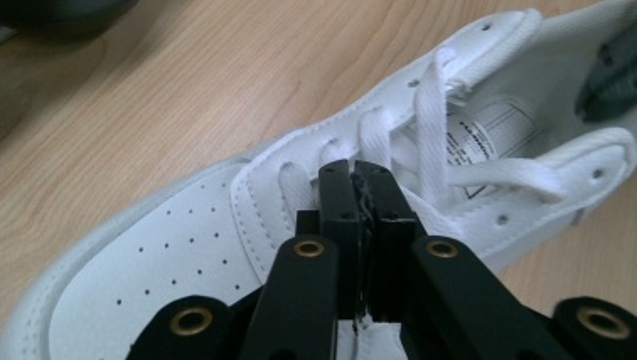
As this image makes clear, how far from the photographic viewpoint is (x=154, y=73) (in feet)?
0.608

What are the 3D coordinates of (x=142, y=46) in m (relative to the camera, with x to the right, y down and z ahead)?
(-0.092, -0.070, 0.190)

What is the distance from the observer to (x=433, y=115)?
11.2cm

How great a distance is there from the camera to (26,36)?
17.3 cm

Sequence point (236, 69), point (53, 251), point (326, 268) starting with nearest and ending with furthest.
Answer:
point (326, 268) → point (53, 251) → point (236, 69)

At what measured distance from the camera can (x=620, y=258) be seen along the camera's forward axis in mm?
231

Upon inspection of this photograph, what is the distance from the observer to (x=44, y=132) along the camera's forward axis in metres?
0.158

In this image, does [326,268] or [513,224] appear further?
[513,224]

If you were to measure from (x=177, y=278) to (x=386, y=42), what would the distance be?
196 millimetres

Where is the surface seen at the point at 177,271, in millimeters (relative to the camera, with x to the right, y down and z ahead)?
(-49, 32, 127)

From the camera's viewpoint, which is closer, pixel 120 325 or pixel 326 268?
pixel 326 268

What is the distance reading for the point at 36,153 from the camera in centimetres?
15.4

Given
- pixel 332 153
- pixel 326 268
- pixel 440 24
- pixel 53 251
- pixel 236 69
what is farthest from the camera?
pixel 440 24

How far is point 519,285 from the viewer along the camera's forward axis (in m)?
0.200

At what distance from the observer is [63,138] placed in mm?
160

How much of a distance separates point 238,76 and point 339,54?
67 millimetres

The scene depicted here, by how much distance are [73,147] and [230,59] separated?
9.0 centimetres

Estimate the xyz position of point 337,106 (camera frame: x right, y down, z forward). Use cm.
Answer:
(1.1, -4.2, 21.1)

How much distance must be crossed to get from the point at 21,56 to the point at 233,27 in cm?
10.4

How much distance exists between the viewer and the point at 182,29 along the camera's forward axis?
20.1cm

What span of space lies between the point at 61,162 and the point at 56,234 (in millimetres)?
32

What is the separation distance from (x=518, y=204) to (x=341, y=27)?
0.549 feet

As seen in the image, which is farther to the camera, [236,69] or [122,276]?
[236,69]
